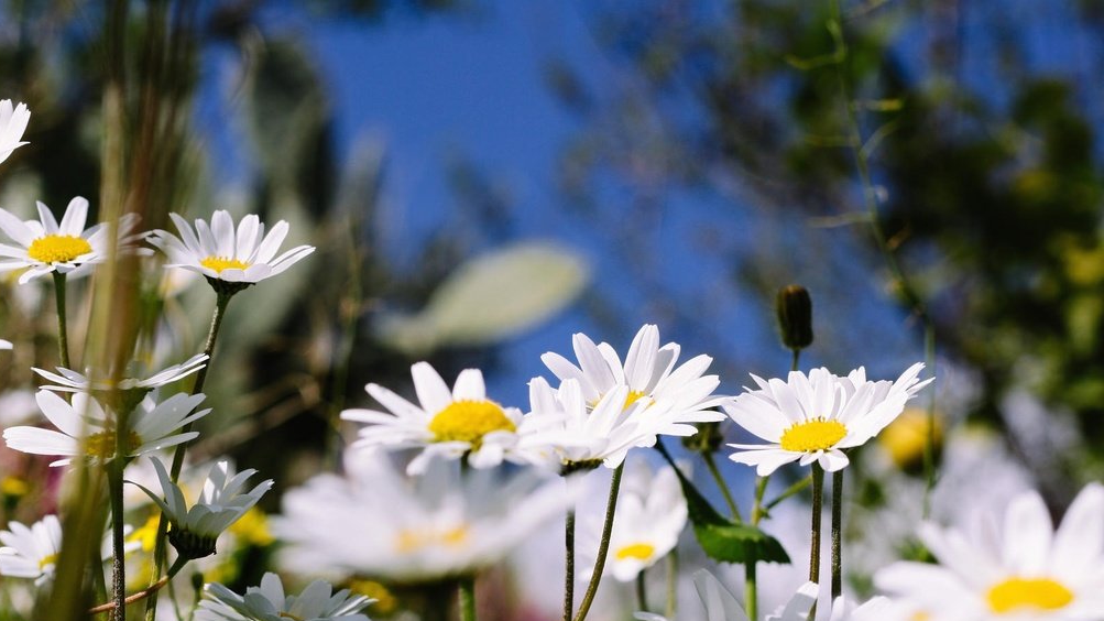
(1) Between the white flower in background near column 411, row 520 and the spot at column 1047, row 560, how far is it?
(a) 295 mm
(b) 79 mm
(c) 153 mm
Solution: b
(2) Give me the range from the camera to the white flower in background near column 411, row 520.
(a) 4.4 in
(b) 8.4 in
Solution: b
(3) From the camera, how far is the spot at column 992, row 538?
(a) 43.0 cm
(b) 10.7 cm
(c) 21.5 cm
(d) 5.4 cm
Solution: c
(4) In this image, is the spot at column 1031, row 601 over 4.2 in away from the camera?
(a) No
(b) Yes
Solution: b
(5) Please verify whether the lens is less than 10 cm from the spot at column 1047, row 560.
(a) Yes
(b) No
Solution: b
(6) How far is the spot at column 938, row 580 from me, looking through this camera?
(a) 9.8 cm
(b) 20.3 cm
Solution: b
